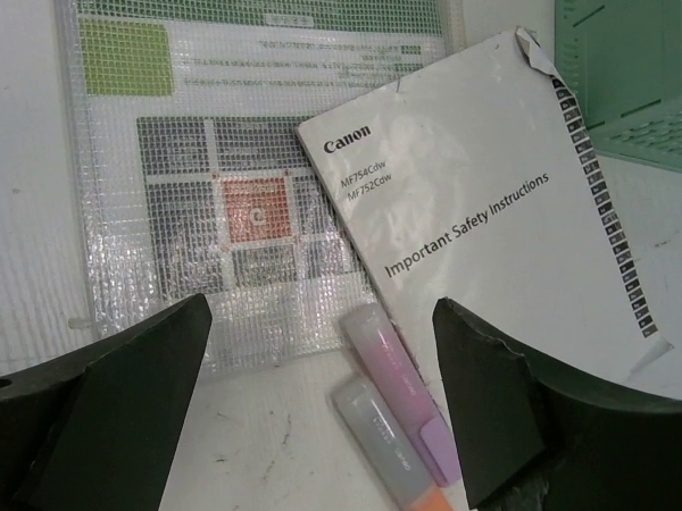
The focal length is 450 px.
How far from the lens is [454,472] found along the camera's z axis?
25.5cm

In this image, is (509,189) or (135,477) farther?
(509,189)

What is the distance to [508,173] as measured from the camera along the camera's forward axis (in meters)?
0.283

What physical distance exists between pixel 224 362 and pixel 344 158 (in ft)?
0.418

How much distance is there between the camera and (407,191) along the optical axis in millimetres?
260

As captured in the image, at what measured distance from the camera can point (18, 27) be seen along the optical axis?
0.677ft

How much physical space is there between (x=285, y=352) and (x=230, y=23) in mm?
181

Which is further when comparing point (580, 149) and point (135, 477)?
point (580, 149)

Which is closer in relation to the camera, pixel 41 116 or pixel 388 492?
pixel 41 116

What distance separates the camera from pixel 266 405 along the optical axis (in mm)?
233

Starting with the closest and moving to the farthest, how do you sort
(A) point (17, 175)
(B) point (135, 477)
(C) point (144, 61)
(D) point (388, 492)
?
(B) point (135, 477) → (A) point (17, 175) → (C) point (144, 61) → (D) point (388, 492)

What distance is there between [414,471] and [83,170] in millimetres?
232

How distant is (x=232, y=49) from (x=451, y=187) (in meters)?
0.147

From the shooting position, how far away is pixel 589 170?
0.302 meters

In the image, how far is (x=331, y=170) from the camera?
246 mm

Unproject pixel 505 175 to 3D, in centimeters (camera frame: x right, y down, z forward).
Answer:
(10.4, -5.1, 28.2)

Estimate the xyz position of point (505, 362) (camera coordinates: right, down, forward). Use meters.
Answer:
(0.034, 0.022, 0.092)

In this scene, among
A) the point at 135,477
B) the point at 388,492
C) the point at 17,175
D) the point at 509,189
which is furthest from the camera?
the point at 509,189

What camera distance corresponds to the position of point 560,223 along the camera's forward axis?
0.975ft

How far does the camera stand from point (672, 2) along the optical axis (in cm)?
25.3

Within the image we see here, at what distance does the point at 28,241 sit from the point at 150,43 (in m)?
0.114

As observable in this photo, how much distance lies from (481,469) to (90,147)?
21.4 centimetres

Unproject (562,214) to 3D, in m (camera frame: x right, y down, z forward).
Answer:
(0.148, -0.028, 0.297)
